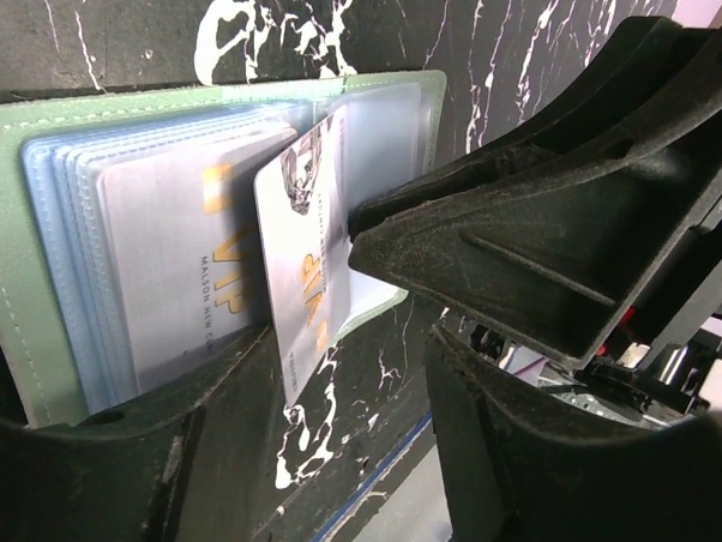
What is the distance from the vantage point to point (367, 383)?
9.83 inches

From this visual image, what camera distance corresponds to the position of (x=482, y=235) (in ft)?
0.465

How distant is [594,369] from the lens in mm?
379

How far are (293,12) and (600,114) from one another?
101 millimetres

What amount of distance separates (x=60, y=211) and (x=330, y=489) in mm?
232

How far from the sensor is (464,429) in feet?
0.286

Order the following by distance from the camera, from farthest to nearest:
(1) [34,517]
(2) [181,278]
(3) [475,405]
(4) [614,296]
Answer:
(4) [614,296], (2) [181,278], (3) [475,405], (1) [34,517]

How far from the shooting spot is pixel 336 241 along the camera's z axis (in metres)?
0.161

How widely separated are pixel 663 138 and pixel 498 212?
44 mm

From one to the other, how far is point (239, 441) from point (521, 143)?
0.414 ft

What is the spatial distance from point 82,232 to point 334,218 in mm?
79

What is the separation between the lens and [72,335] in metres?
0.099

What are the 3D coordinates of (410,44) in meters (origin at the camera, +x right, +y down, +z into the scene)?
(0.017, -0.079, 0.164)

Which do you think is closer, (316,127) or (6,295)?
(6,295)

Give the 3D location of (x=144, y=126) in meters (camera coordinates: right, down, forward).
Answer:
(-0.046, -0.031, 0.099)

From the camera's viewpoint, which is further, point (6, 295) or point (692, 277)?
point (692, 277)

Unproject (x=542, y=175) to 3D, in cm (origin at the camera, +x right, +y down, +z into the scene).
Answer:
(5.1, -2.6, 13.1)

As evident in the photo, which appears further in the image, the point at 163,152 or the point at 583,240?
the point at 583,240

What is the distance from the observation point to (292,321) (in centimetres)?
14.5

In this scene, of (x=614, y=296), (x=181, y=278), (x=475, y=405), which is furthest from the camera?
(x=614, y=296)

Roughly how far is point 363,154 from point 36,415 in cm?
12.1

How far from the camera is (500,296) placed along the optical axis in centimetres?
15.1

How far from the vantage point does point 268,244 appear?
123 mm
